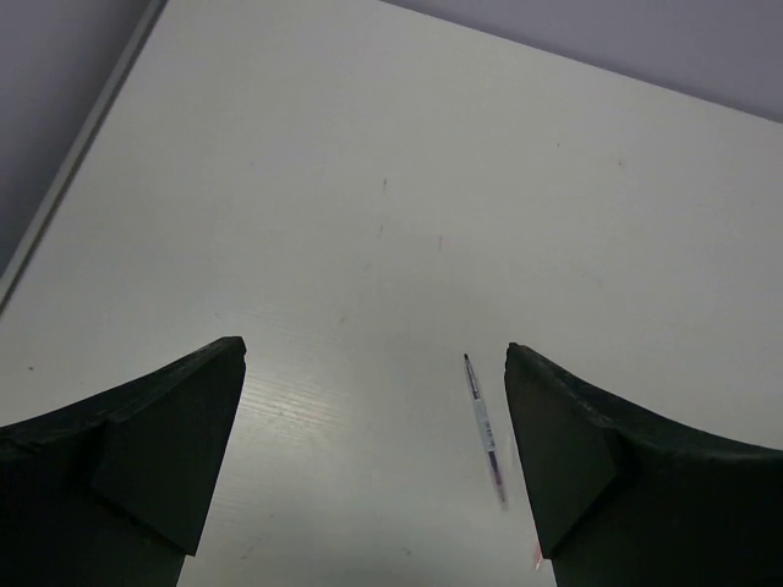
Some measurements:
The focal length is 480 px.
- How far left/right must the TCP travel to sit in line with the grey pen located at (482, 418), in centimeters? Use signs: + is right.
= 9.1
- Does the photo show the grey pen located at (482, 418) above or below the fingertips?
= below
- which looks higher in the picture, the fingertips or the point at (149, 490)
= the fingertips
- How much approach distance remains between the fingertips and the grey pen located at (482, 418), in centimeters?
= 11.9
